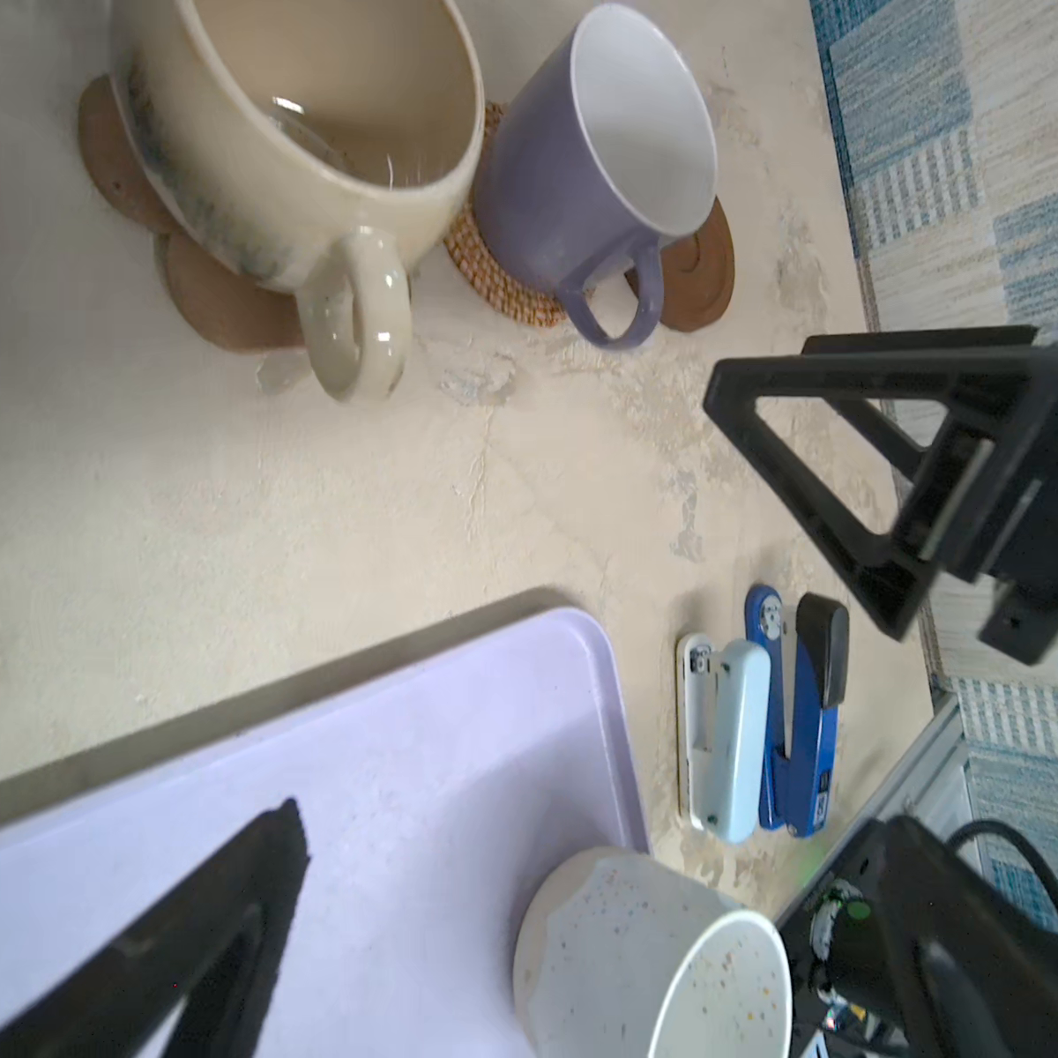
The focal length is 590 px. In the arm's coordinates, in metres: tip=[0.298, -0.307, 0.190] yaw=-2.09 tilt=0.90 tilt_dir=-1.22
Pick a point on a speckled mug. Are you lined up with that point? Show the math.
Speckled mug: at (653, 972)
Spot straight below the gripper: (297, 725)
Offset right in the image ≈ 0.106 m
Offset up in the image ≈ -0.082 m
Image right, in the arm's axes = (cos(yaw), sin(yaw)) = (cos(-2.09), sin(-2.09)) = (-0.496, -0.868)
Image up, in the arm's axes = (-sin(yaw), cos(yaw)) = (0.868, -0.496)
Move = offset right × image right + offset up × image up = 0.106 × (-0.496, -0.868) + (-0.082) × (0.868, -0.496) = (-0.124, -0.051) m
Target = tip + move = (0.298, -0.307) + (-0.124, -0.051) = (0.174, -0.358) m
Distance to move = √((-0.124)² + (-0.051)²) = 0.134 m
Lined up (within 0.02 m)? 0.134 ≥ 0.02, so no
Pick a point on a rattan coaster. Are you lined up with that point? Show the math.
Rattan coaster: at (530, 306)
Spot straight below the gripper: (297, 725)
Offset right in the image ≈ 0.096 m
Offset up in the image ≈ 0.187 m
Image right, in the arm's axes = (cos(yaw), sin(yaw)) = (cos(-2.09), sin(-2.09)) = (-0.496, -0.868)
Image up, in the arm's axes = (-sin(yaw), cos(yaw)) = (0.868, -0.496)
Move = offset right × image right + offset up × image up = 0.096 × (-0.496, -0.868) + 0.187 × (0.868, -0.496) = (0.115, -0.176) m
Target = tip + move = (0.298, -0.307) + (0.115, -0.176) = (0.413, -0.483) m
Distance to move = √(0.115² + (-0.176)²) = 0.210 m
Lined up (within 0.02 m)? 0.210 ≥ 0.02, so no
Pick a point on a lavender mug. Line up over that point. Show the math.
Lavender mug: at (595, 185)
Spot straight below the gripper: (297, 725)
Offset right in the image ≈ 0.072 m
Offset up in the image ≈ 0.193 m
Image right, in the arm's axes = (cos(yaw), sin(yaw)) = (cos(-2.09), sin(-2.09)) = (-0.496, -0.868)
Image up, in the arm's axes = (-sin(yaw), cos(yaw)) = (0.868, -0.496)
Move = offset right × image right + offset up × image up = 0.072 × (-0.496, -0.868) + 0.193 × (0.868, -0.496) = (0.132, -0.158) m
Target = tip + move = (0.298, -0.307) + (0.132, -0.158) = (0.430, -0.465) m
Distance to move = √(0.132² + (-0.158)²) = 0.206 m
Lined up to begin with (within 0.02 m)? 0.206 ≥ 0.02, so no
